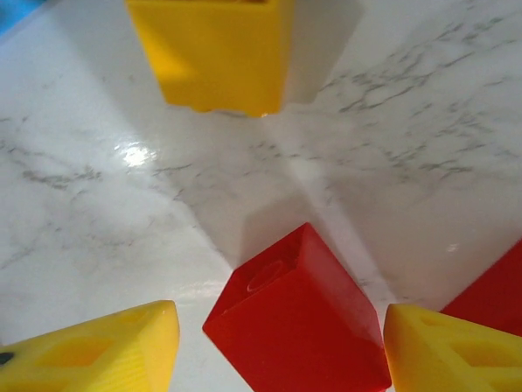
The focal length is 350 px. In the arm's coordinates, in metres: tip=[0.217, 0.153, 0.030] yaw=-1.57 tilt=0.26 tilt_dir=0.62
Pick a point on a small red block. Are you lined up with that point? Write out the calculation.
Small red block: at (302, 325)
Going straight down, the gripper lands at: (281, 320)
Error right in the picture ≈ 0.006 m
Error up in the picture ≈ 0.002 m
Picture right, in the arm's axes = (cos(yaw), sin(yaw)) = (cos(-1.57), sin(-1.57)) = (0.001, -1.000)
Picture up, in the arm's axes = (-sin(yaw), cos(yaw)) = (1.000, 0.001)
Move = error right · picture right + error up · picture up = 0.006 · (0.001, -1.000) + 0.002 · (1.000, 0.001) = (0.002, -0.006) m
New position = tip + move = (0.217, 0.153) + (0.002, -0.006) = (0.219, 0.147) m
Distance to move = √(0.002² + (-0.006)²) = 0.006 m
Lined up (within 0.02 m)? 0.006 < 0.02, so yes
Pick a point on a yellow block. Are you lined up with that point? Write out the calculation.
Yellow block: at (214, 36)
Going straight down, the gripper lands at: (281, 320)
Error right in the picture ≈ -0.013 m
Error up in the picture ≈ 0.070 m
Picture right, in the arm's axes = (cos(yaw), sin(yaw)) = (cos(-1.57), sin(-1.57)) = (0.001, -1.000)
Picture up, in the arm's axes = (-sin(yaw), cos(yaw)) = (1.000, 0.001)
Move = error right · picture right + error up · picture up = -0.013 · (0.001, -1.000) + 0.070 · (1.000, 0.001) = (0.070, 0.013) m
New position = tip + move = (0.217, 0.153) + (0.070, 0.013) = (0.287, 0.166) m
Distance to move = √(0.070² + 0.013²) = 0.071 m
Lined up (within 0.02 m)? 0.071 ≥ 0.02, so no
